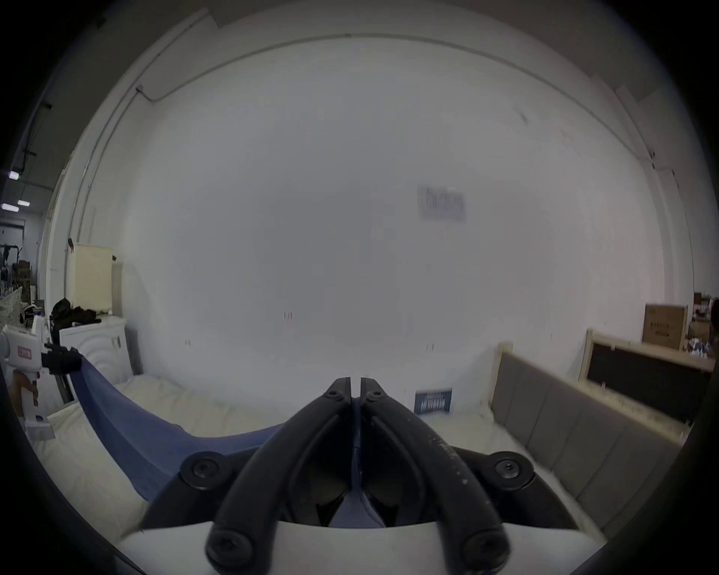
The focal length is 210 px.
measured depth of the surface at (411, 115) (cm) = 85.6
measured depth of the surface at (266, 298) (cm) = 87.7
distance camera to the surface at (342, 157) (cm) = 86.6
